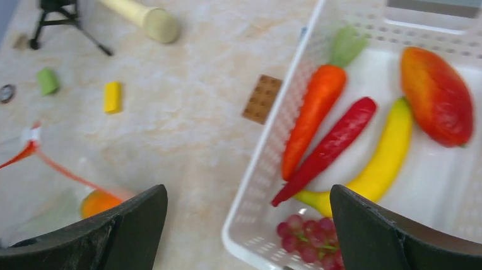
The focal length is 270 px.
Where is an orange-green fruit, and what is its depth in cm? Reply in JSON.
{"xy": [434, 87], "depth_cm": 26.1}
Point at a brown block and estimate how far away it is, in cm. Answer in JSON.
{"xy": [258, 107], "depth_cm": 36.1}
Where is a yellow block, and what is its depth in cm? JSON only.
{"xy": [113, 87], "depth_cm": 43.3}
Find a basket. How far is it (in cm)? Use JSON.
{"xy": [457, 192], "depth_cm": 28.2}
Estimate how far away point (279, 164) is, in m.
0.322
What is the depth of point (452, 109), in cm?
25.4
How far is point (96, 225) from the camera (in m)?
0.087
